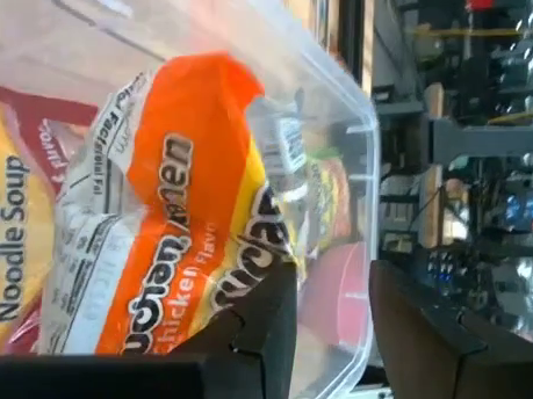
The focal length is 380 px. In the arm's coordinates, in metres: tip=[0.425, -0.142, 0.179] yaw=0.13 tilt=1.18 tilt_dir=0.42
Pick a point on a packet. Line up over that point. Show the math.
Packet: at (174, 231)
Going straight down, the gripper lands at: (49, 246)
Offset right in the image: about -0.015 m (measured in the arm's xy plane; from this camera angle, the point appears right of the landing spot)
Offset up in the image: about 0.013 m
Image right, in the arm's axes = (cos(yaw), sin(yaw)) = (cos(0.13), sin(0.13)) = (0.992, 0.130)
Image up, in the arm's axes = (-sin(yaw), cos(yaw)) = (-0.130, 0.992)
Move = offset right * image right + offset up * image up = -0.015 * (0.992, 0.130) + 0.013 * (-0.130, 0.992) = (-0.017, 0.011) m
Goal = tip + move = (0.425, -0.142) + (-0.017, 0.011) = (0.408, -0.131) m
Distance to move = sqrt((-0.017)^2 + 0.011^2) = 0.02025 m
Lined up before the move (within 0.02 m)? 0.02025 >= 0.02, so no
